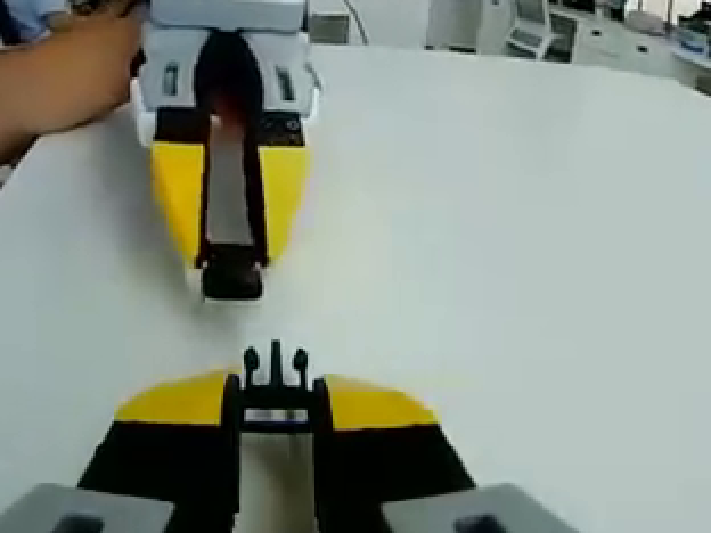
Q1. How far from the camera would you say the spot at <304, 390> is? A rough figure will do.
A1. Around 13 centimeters.

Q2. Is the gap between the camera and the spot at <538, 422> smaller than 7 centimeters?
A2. No.

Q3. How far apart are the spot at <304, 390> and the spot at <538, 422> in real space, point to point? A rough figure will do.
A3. Around 8 centimeters.

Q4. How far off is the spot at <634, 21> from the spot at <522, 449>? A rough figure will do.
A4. Around 426 centimeters.

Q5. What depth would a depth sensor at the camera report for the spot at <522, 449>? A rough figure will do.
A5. Around 14 centimeters.

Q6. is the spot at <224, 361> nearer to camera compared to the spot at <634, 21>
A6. Yes.

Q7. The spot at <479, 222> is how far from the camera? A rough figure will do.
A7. Around 25 centimeters.

